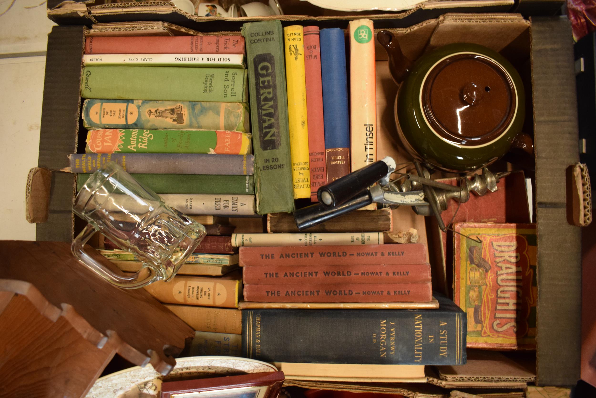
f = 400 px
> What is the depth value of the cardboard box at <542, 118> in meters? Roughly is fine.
0.40m.
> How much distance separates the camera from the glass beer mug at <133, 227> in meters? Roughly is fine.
0.38m.
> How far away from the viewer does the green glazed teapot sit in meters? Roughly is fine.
0.38m.
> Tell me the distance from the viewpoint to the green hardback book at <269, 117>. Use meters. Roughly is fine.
0.40m.
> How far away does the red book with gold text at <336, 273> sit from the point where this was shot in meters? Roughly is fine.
0.40m.
